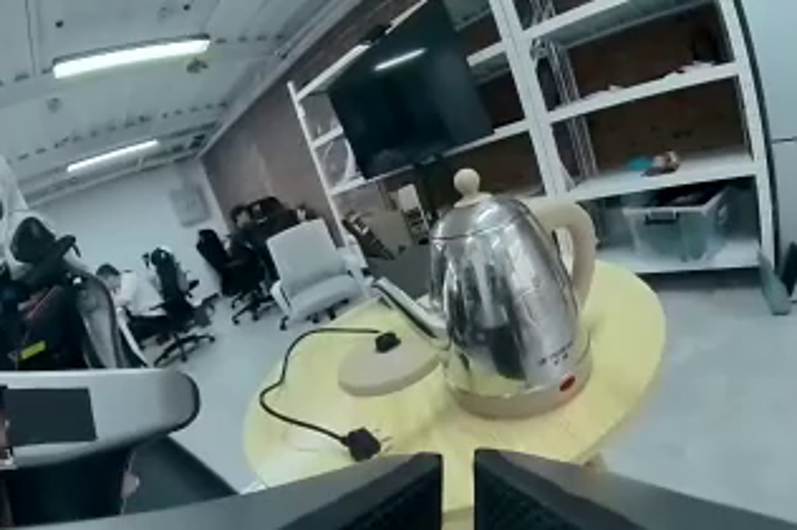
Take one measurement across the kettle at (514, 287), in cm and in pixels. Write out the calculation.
True span ≈ 22.7 cm
Endpoints: (447, 382), (573, 206)
Span in the image = √((573 − 447)² + (382 − 206)²) = 216 px
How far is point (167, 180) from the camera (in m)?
5.056
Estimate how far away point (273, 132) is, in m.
4.272
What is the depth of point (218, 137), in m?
5.159
